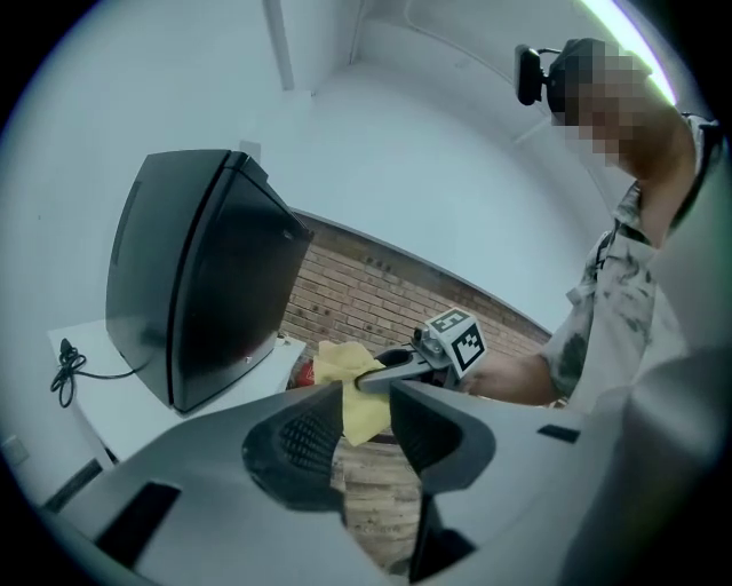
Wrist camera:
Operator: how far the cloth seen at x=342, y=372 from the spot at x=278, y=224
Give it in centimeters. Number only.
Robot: 32.3
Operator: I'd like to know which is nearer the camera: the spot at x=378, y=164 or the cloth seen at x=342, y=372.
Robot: cloth seen at x=342, y=372
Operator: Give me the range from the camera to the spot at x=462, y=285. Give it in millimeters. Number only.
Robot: 1191
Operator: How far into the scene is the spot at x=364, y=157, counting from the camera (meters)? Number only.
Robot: 0.901
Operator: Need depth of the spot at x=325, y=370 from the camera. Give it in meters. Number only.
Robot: 0.201
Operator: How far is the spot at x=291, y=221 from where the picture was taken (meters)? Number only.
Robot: 0.380
